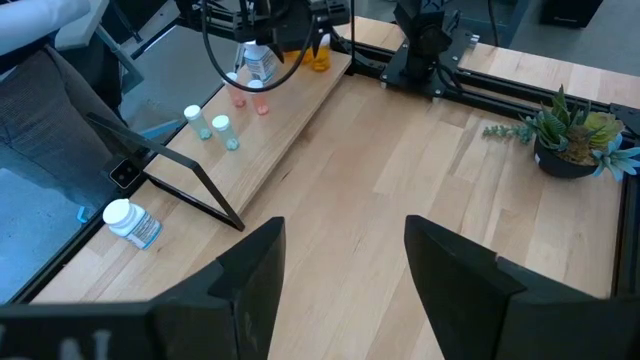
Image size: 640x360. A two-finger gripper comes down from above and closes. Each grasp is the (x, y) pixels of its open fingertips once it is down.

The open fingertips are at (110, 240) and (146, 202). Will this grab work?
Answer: Yes

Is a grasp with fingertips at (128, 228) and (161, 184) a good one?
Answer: No

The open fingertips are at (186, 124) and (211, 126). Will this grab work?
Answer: Yes

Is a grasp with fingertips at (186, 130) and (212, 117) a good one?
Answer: Yes

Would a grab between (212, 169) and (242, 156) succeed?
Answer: No

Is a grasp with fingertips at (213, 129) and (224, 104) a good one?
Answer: No

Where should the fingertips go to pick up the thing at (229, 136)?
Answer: [[214, 141], [240, 128]]

